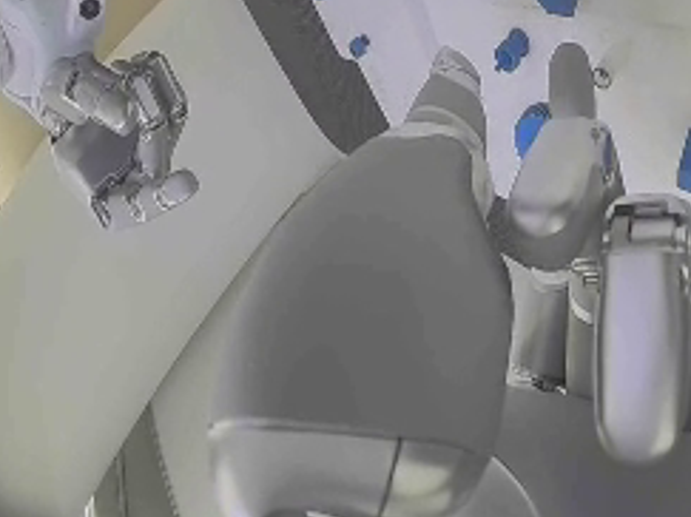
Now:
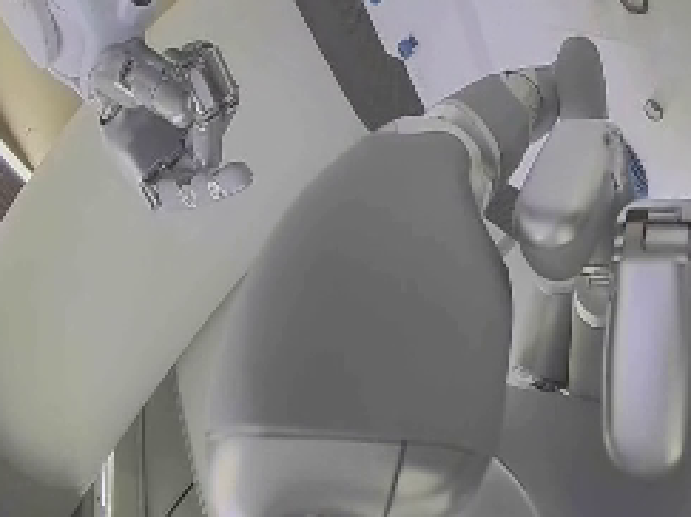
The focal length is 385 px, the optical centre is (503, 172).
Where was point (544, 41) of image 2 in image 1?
[490, 20]
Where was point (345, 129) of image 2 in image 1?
[306, 138]
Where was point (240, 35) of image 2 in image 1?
[200, 55]
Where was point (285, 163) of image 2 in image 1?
[251, 183]
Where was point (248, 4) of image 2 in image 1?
[208, 23]
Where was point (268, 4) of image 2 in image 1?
[228, 22]
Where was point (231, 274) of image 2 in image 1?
[202, 300]
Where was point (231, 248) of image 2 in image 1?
[201, 274]
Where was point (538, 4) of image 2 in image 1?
out of view
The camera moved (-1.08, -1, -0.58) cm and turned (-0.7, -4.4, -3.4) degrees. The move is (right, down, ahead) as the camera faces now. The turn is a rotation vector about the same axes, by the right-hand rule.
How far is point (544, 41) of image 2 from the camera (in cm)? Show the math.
In image 1: (490, 20)
Lens distortion: too large to triangulate
Depth by eye ≈ 20.8 cm
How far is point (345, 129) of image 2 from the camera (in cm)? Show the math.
In image 1: (306, 138)
Lens distortion: too large to triangulate
Depth by eye ≈ 166.0 cm
